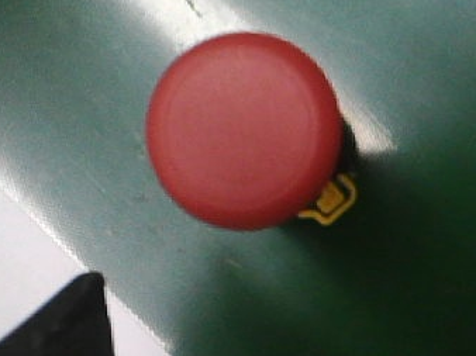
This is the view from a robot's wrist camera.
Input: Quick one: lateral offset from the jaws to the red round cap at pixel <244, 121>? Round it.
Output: To line the gripper up with the red round cap at pixel <244, 121>, it needs to move 1cm left.
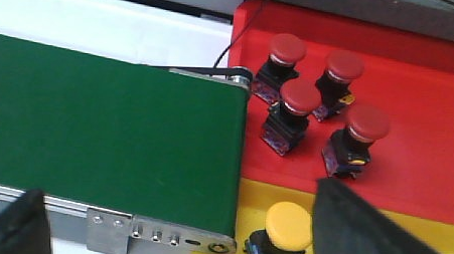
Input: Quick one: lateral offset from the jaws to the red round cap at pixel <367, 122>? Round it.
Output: To line the gripper up with the red round cap at pixel <367, 122>, it needs to move 17cm right.
